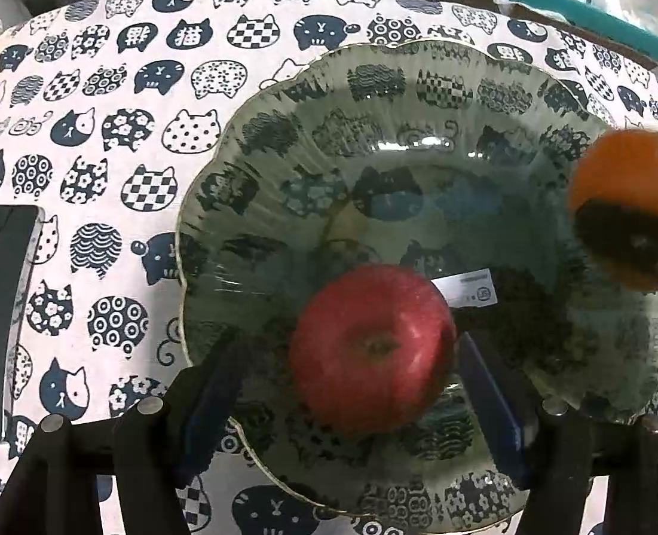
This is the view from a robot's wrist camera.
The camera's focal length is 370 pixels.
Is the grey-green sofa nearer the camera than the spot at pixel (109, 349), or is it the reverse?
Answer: Not in the image.
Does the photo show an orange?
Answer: Yes.
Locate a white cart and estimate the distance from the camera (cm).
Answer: Not found.
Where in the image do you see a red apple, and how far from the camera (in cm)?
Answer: (375, 347), 12.6 cm
